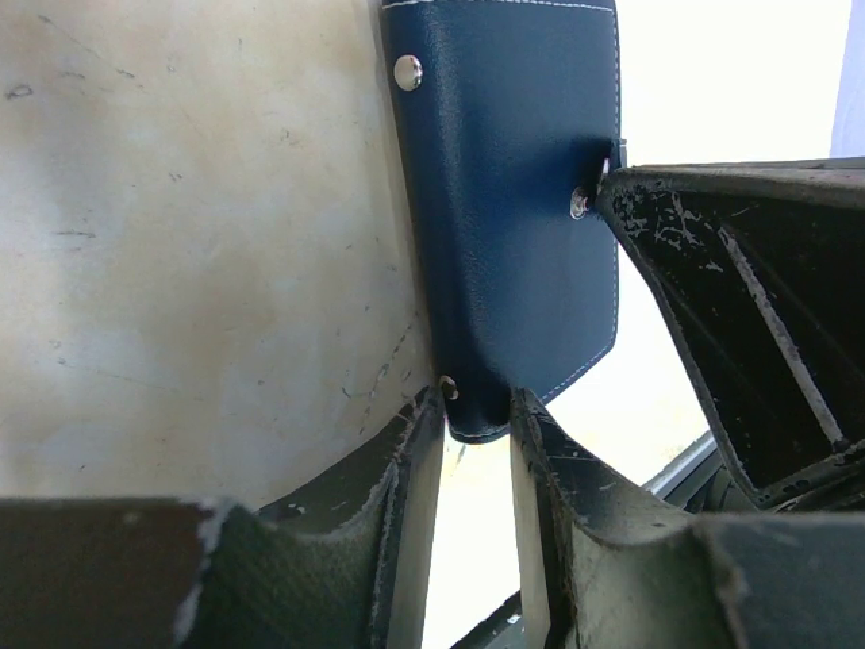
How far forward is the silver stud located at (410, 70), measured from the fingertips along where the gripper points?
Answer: About 3.6 cm.
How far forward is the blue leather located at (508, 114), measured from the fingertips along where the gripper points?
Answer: About 4.4 cm.
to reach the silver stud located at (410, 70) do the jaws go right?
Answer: No.
